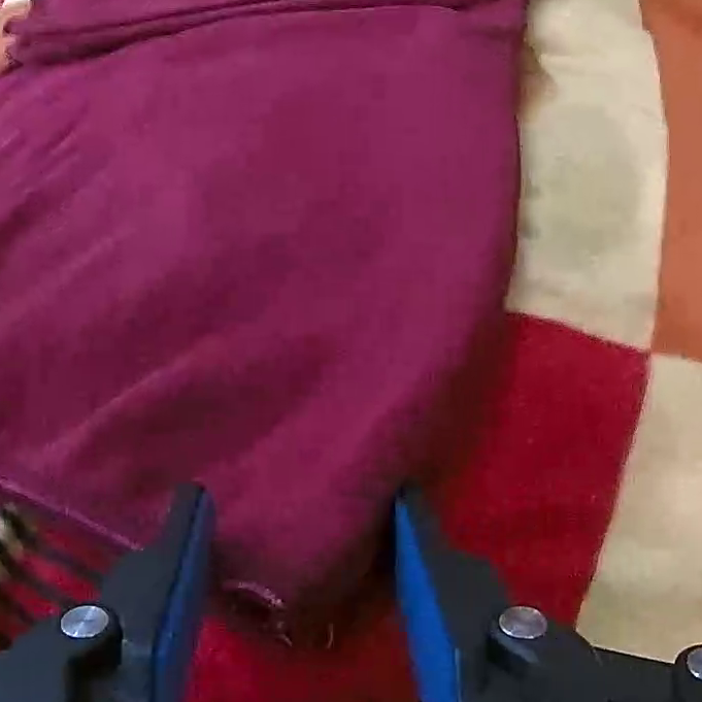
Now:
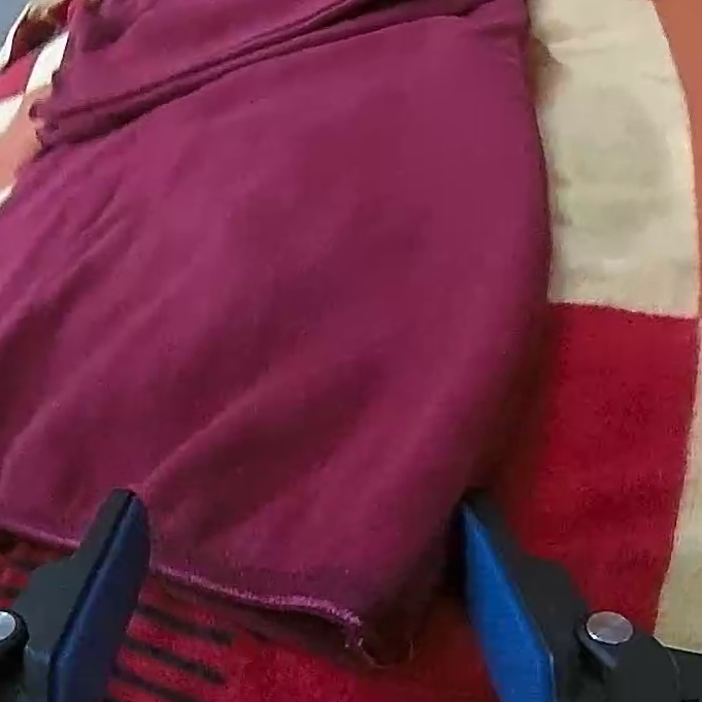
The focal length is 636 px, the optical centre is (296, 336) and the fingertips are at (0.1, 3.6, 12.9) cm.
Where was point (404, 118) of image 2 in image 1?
[385, 99]
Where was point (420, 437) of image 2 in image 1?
[365, 425]
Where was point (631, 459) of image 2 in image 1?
[566, 477]
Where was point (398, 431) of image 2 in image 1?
[342, 414]
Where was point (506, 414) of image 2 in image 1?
[450, 414]
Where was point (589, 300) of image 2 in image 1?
[545, 314]
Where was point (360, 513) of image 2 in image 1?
[297, 493]
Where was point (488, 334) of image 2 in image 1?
[442, 331]
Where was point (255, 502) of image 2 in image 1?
[188, 467]
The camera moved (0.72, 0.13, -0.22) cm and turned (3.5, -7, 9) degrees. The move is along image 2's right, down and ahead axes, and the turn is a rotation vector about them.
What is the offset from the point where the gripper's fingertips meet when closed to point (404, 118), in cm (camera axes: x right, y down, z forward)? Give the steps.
Same point in image 1: (385, 99)
Lens distortion: too large to triangulate
Depth by eye ≈ 23.3 cm
Right of the camera ≈ 4.2 cm
Down from the camera ≈ -8.4 cm
Offset = (right, down, depth) - fingertips = (4.2, -8.4, 23.3) - (0.1, 3.6, 12.9) = (4.1, -12.0, 10.4) cm
Would closing now pinch that exact spot? no
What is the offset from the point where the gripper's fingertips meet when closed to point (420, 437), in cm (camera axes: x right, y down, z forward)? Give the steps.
Same point in image 1: (365, 425)
Lens distortion: small
With the camera's turn undone = (365, 425) rotated by (-3.5, 7, -9) degrees = (463, 449)
Disparity in x = 463 - 420 = 43 px
Pixels from centre = 463 - 296 = 167 px
Depth = (focal length * move right - pixels from centre * move ahead) / disparity = (636 * 0.72 - 167 * (-0.22)) / 43 = (457.92 - (-36.74)) / 43 = 494.66 / 43 = 11.5 cm
Right of the camera = (x - centre x) * depth / focal length = (420 - 296) * 11.5 / 636 = 2.2 cm
Down from the camera = (y - centre y) * depth / focal length = (437 - 336) * 11.5 / 636 = 1.8 cm
Offset = (right, down, depth) - fingertips = (2.2, 1.8, 11.5) - (0.1, 3.6, 12.9) = (2.1, -1.8, -1.4) cm
Would closing now pinch that exact spot? no
